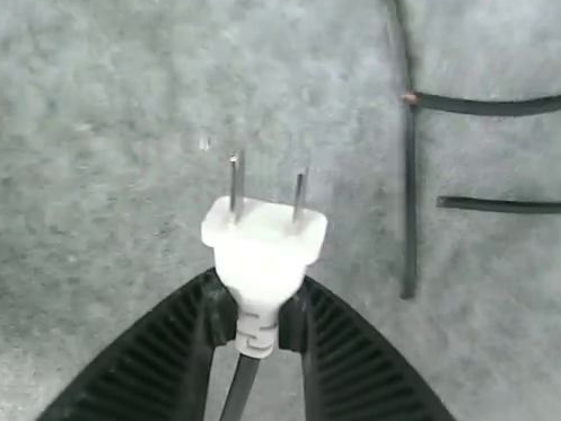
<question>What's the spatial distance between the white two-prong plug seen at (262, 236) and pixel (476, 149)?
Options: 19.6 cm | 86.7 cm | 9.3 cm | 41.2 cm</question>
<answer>9.3 cm</answer>
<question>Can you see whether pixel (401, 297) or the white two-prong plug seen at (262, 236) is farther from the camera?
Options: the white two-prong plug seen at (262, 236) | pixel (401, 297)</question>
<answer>pixel (401, 297)</answer>
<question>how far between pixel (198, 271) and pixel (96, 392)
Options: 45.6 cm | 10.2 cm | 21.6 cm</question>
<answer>10.2 cm</answer>
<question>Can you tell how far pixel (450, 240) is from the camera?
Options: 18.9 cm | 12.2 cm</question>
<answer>18.9 cm</answer>
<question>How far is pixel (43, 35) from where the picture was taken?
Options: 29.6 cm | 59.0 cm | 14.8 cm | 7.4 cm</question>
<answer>14.8 cm</answer>
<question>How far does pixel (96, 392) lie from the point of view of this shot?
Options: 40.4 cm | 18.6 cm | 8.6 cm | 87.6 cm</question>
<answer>8.6 cm</answer>
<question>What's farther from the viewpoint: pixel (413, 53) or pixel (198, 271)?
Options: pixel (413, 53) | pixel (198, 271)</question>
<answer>pixel (198, 271)</answer>
